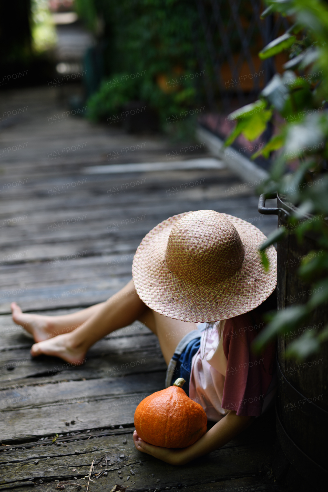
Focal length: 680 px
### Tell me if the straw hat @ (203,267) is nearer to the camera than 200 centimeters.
yes

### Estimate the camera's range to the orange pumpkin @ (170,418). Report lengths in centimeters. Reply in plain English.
The orange pumpkin @ (170,418) sits 155.3 centimeters from the camera.

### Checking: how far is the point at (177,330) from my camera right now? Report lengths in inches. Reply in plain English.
In camera coordinates, the point at (177,330) has a depth of 70.7 inches.

